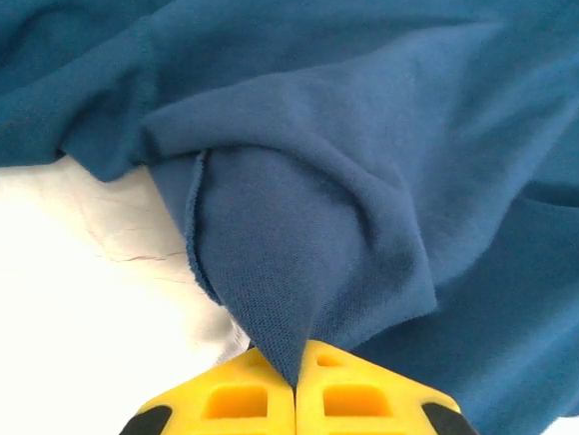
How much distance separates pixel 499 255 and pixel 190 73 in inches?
7.97

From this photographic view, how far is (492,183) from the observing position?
0.730ft

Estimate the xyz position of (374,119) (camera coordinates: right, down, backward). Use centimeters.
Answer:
(3.9, -4.5, -18.0)

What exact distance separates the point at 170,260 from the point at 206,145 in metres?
0.068

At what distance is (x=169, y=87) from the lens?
17.6cm

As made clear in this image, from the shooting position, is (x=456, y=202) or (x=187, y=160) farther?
(x=456, y=202)

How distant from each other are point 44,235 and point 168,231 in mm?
51

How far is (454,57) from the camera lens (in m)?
0.226

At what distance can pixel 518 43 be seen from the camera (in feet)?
0.824

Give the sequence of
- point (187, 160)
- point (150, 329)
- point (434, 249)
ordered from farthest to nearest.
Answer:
point (434, 249) → point (150, 329) → point (187, 160)

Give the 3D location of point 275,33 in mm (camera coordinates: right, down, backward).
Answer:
(-7, -92, -194)

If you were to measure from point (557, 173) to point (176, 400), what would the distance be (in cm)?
29.8

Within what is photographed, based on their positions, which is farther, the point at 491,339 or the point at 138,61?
the point at 491,339

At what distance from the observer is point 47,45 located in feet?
0.534

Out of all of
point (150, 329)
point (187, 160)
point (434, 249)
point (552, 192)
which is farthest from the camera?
point (552, 192)

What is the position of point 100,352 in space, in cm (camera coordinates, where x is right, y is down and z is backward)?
(-8.4, 6.0, -17.4)

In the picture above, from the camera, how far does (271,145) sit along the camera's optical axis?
0.456 ft

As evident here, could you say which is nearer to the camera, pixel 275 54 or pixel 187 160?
pixel 187 160

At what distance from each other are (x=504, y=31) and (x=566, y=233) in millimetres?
135

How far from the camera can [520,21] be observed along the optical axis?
256mm

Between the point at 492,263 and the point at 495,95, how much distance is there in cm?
10.2

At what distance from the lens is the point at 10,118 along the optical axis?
14.9cm

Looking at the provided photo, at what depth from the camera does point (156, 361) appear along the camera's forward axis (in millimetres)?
182
